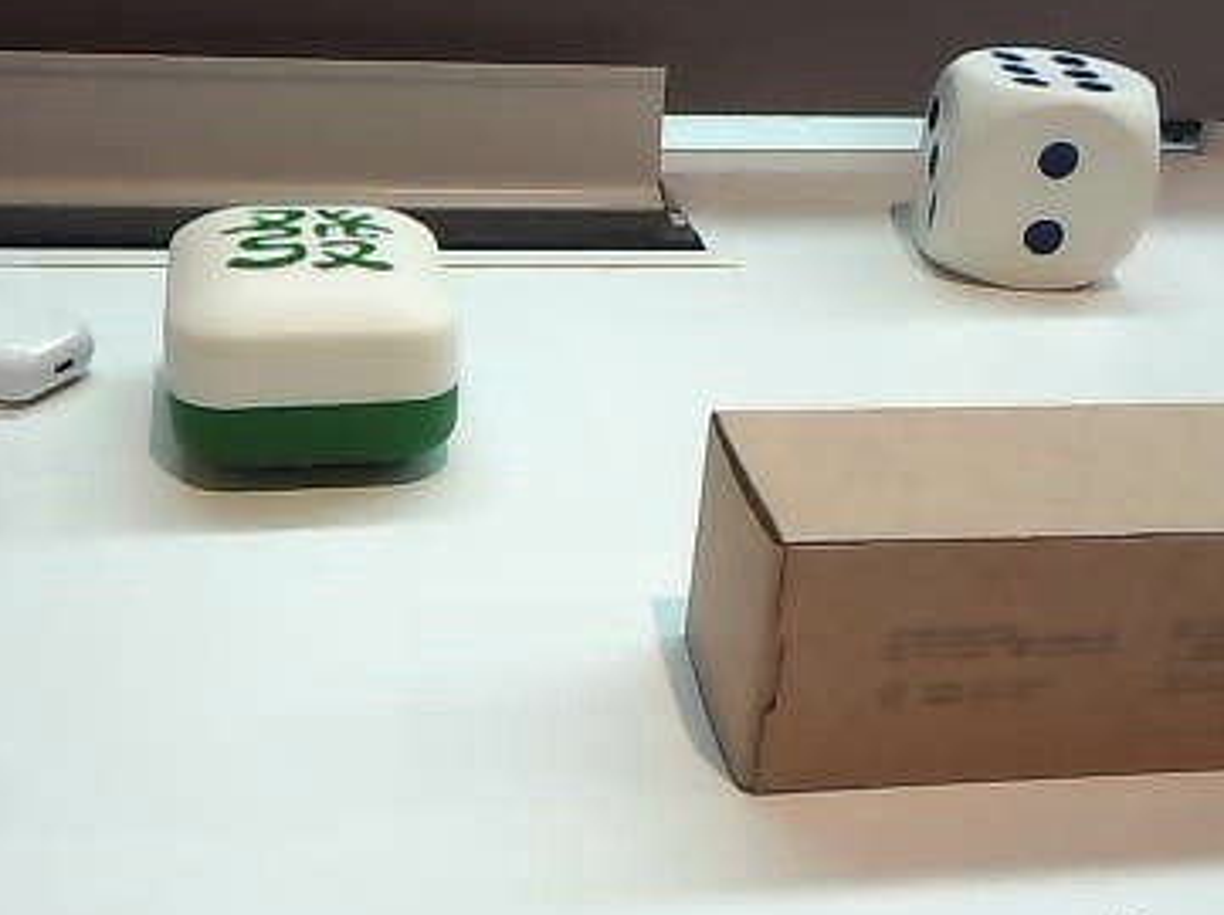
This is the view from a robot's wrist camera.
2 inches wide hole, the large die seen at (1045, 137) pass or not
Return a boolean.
False
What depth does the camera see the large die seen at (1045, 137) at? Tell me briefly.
Around 23.9 inches.
